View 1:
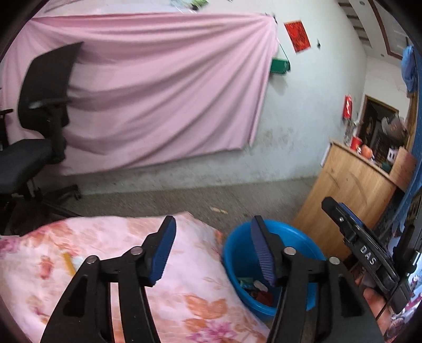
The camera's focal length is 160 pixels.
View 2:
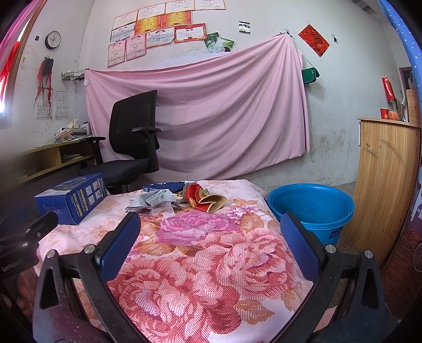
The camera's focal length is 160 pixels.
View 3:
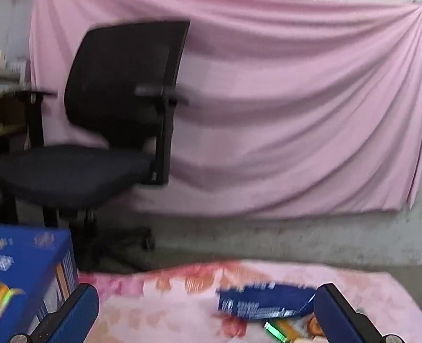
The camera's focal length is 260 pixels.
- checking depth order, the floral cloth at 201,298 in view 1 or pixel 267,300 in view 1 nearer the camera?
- The floral cloth at 201,298 in view 1, I think.
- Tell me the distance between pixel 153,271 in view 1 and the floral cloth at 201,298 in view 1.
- It's about 157 mm.
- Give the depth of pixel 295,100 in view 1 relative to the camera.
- Roughly 1270 mm from the viewpoint.
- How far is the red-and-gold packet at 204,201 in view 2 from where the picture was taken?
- Roughly 324 mm from the viewpoint.
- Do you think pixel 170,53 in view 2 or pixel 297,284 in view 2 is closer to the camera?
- It's pixel 297,284 in view 2.
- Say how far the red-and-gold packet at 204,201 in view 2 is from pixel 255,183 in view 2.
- My estimate is 1088 mm.
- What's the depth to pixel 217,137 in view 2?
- It's 1182 mm away.
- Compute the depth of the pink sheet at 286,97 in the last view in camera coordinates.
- I'd say 923 mm.
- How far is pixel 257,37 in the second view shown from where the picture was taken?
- I'd say 1022 mm.
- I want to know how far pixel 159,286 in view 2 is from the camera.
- Looks like 126 mm.
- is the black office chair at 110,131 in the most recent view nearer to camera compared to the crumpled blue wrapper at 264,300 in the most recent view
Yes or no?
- no
